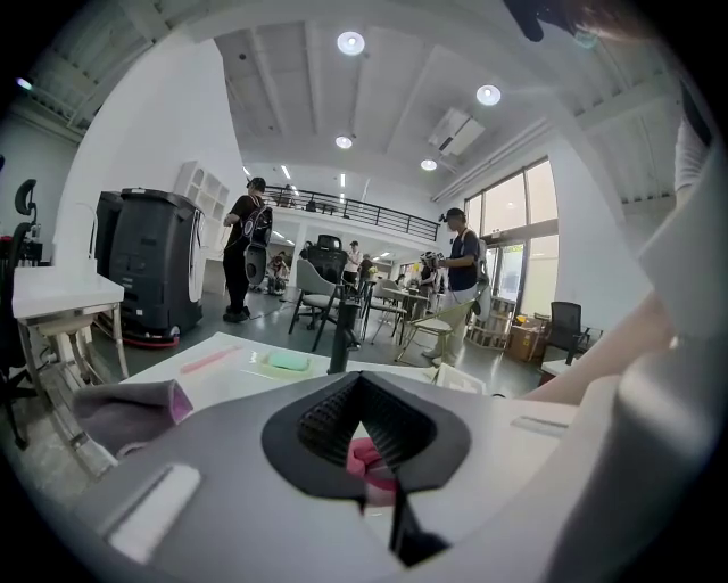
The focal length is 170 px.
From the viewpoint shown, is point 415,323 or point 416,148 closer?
point 415,323

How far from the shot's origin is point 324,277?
80.05 inches

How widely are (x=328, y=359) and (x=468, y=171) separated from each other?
20.813 feet

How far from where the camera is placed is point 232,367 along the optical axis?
0.293m

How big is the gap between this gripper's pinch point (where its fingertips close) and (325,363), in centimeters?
33.5

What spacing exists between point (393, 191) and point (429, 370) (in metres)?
7.100

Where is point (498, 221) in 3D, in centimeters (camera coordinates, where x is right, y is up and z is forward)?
(391.5, 183.3, 380.0)

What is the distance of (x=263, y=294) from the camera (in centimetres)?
336.0

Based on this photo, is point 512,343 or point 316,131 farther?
point 316,131

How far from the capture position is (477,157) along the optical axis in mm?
3761

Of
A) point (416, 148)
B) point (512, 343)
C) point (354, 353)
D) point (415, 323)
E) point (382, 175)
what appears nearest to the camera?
point (415, 323)

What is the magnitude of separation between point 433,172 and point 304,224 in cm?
531.7

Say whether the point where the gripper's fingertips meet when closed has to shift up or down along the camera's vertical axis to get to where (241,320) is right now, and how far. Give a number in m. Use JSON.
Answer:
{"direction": "down", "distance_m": 0.315}

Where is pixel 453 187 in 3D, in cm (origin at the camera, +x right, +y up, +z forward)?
(333.1, 349.5, 503.1)

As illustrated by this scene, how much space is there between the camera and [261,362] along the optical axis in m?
0.337

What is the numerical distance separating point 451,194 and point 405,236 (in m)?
2.375

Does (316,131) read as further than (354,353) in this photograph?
Yes

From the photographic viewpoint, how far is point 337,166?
5572mm

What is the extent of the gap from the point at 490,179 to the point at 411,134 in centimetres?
287.4

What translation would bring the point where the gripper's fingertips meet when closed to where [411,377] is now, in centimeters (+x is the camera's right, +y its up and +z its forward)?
(13.5, -18.8, 30.7)

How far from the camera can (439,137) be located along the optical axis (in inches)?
137.65

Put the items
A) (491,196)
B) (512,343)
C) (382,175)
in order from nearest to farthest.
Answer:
(512,343)
(491,196)
(382,175)

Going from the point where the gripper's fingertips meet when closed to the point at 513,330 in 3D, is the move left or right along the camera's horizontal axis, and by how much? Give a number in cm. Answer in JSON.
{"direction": "right", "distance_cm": 262.6}

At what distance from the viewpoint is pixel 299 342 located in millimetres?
1556

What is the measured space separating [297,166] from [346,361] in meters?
7.695

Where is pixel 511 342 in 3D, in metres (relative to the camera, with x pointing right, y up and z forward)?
(2.591, -0.926, 2.252)

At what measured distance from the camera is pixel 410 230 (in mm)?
6325
